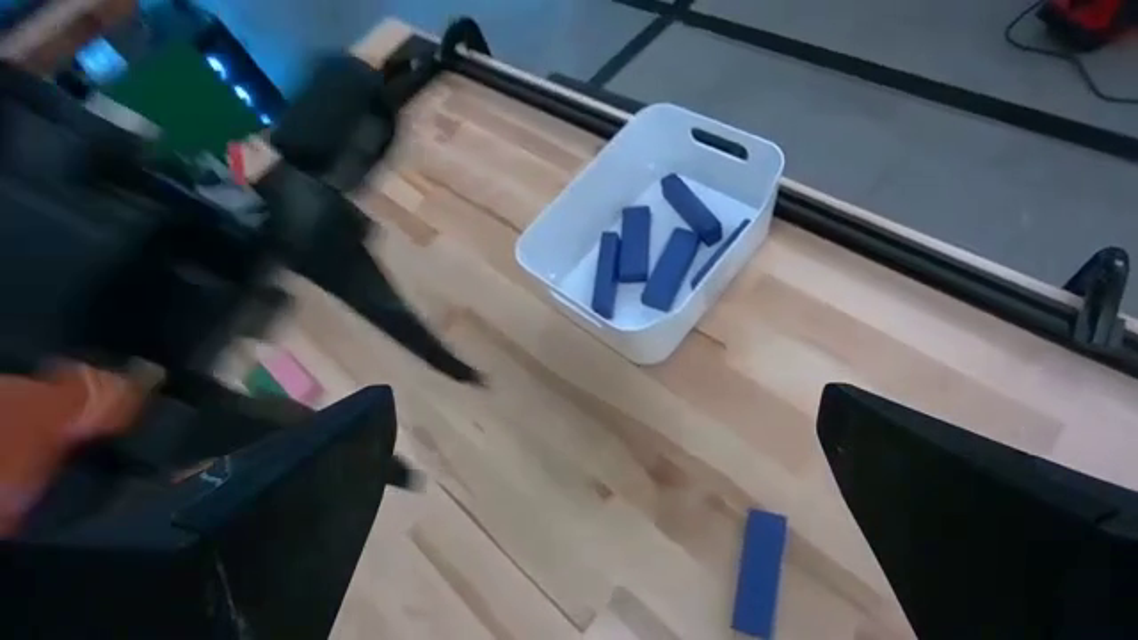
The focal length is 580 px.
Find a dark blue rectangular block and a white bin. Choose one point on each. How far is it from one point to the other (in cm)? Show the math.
Dark blue rectangular block: pixel (669, 272), depth ≈ 48.7 cm
White bin: pixel (653, 150), depth ≈ 52.0 cm
Offset across the image ≈ 11.3 cm
Depth offset = 52.0 - 48.7 = 3.3 cm
Distance = √(offset across the image² + depth offset²) = √(11.3² + 3.3²) = 11.8 cm
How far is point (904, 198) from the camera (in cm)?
143.0
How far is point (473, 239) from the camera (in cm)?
59.2
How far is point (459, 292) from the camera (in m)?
0.564
